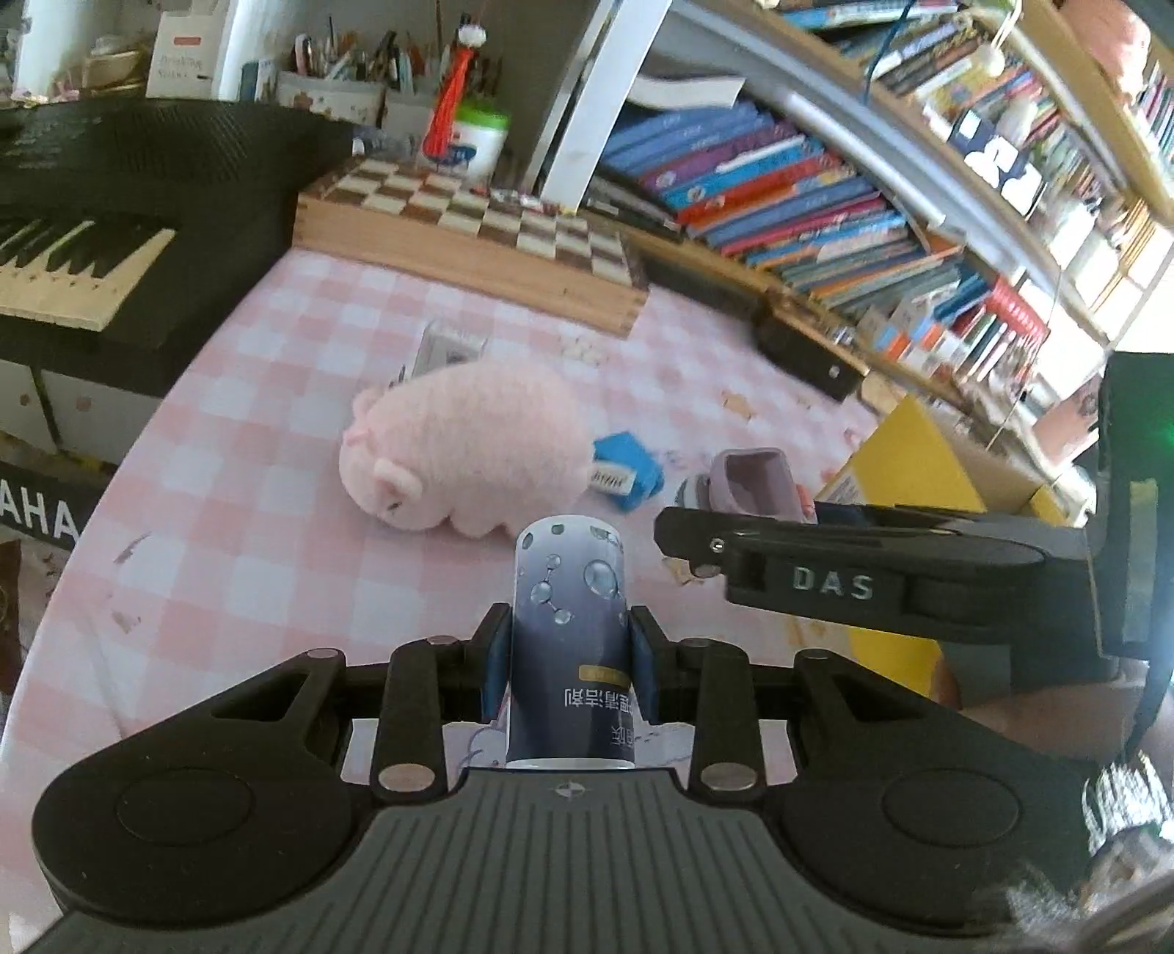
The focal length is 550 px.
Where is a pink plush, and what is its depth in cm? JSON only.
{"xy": [483, 445], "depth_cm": 20.4}
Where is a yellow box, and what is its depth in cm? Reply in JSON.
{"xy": [915, 461], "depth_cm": 27.9}
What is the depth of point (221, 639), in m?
0.169
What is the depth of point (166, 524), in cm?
18.6
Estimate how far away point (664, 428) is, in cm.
36.2
